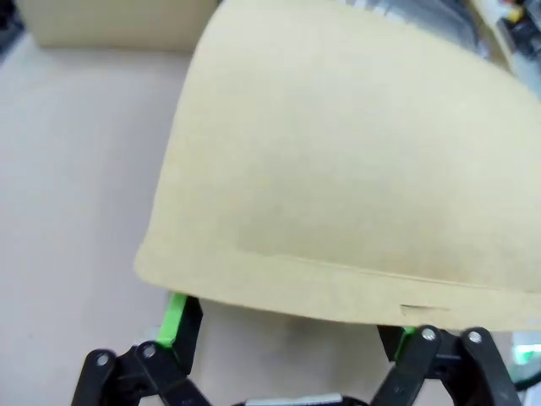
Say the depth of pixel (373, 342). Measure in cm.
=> 18.5 centimeters
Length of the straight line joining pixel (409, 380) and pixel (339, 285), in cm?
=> 5.1 centimeters
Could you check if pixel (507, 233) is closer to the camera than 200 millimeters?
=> yes
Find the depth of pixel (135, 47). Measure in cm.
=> 25.4 centimeters
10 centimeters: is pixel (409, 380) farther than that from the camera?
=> no
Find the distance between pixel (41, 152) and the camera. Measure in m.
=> 0.208 meters
